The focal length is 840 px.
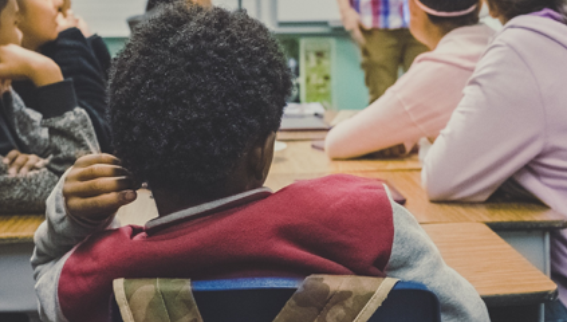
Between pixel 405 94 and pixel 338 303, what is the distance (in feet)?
3.98

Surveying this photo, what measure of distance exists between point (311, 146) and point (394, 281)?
1.42 meters

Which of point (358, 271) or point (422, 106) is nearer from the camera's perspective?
point (358, 271)

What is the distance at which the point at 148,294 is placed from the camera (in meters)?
0.72

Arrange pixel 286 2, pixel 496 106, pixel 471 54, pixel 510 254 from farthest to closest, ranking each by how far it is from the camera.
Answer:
pixel 286 2 → pixel 471 54 → pixel 496 106 → pixel 510 254

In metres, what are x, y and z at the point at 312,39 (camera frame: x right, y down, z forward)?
(0.16, -0.68, 4.65)

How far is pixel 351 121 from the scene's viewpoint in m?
1.91

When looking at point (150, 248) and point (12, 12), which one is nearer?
point (150, 248)

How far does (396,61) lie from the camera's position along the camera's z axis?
3.96 m

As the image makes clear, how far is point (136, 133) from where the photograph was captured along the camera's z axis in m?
0.80

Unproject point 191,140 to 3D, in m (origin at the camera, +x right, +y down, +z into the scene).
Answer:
(-0.09, -0.02, 0.79)

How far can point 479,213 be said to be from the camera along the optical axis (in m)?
1.46

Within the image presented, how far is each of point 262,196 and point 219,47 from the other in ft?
0.49

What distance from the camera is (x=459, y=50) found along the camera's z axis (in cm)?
185

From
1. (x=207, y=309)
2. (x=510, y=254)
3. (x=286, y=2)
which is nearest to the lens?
(x=207, y=309)

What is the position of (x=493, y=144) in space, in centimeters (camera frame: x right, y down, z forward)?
(37, -3, 148)

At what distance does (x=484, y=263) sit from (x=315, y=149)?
3.12 ft

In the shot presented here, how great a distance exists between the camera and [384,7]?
4.06 m

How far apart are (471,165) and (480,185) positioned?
0.04 metres

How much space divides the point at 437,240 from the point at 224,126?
596mm

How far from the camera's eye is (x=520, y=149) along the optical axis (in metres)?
1.48

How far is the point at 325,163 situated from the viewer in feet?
6.26
